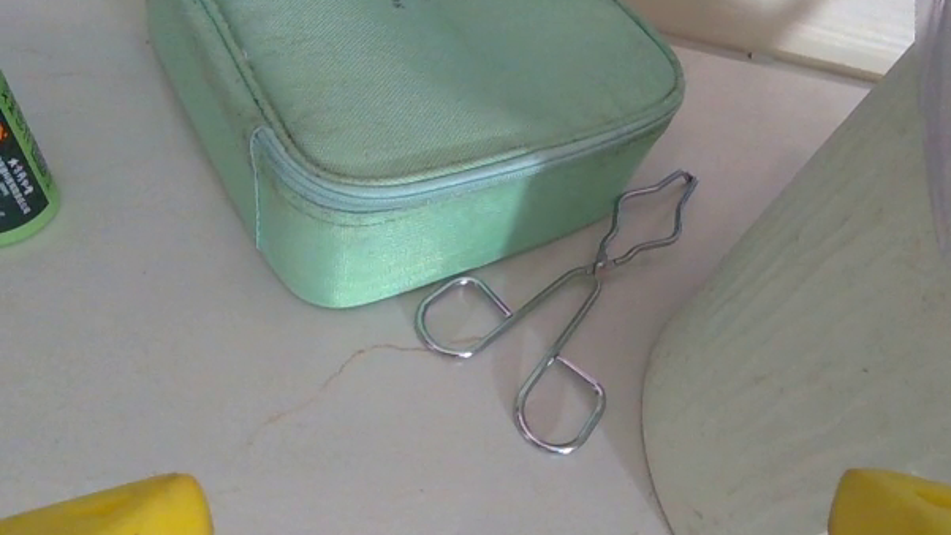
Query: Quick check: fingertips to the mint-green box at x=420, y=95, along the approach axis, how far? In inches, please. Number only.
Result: 8.1
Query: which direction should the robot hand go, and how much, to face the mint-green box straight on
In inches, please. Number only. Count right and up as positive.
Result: (-1.6, +1.0)
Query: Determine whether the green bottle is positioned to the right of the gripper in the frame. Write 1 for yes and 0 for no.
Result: 0
